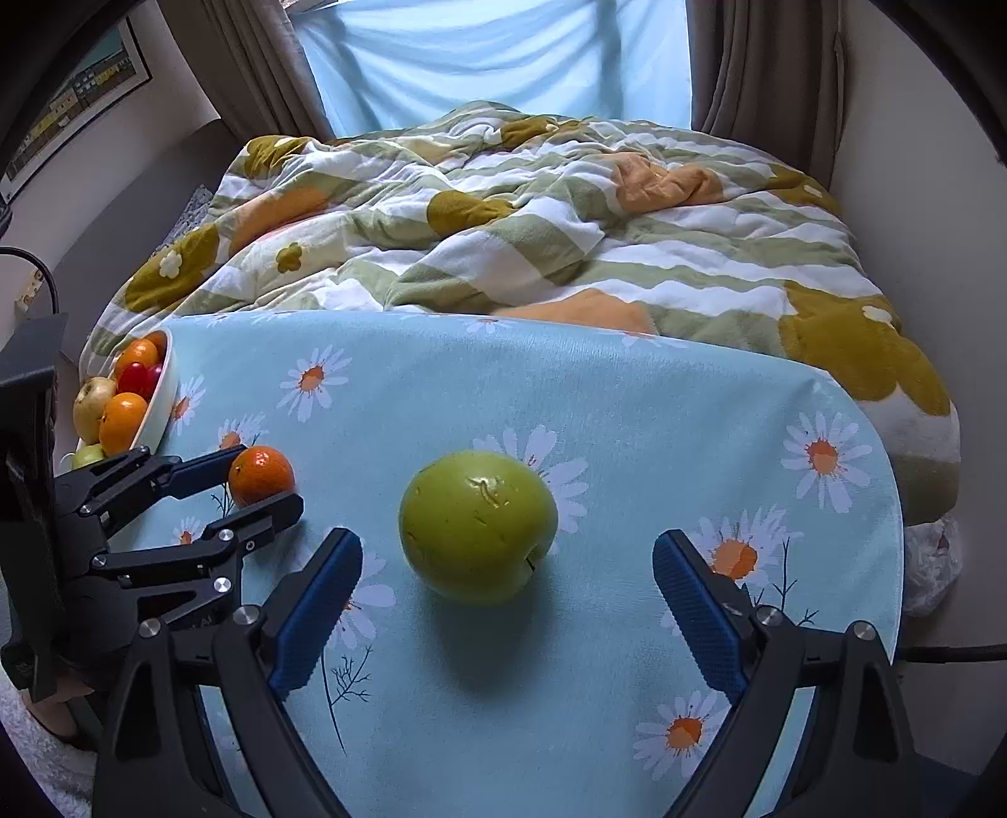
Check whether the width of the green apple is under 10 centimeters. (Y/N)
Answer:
Y
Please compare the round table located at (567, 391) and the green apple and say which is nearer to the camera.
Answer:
green apple
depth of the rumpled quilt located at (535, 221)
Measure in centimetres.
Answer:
45.2
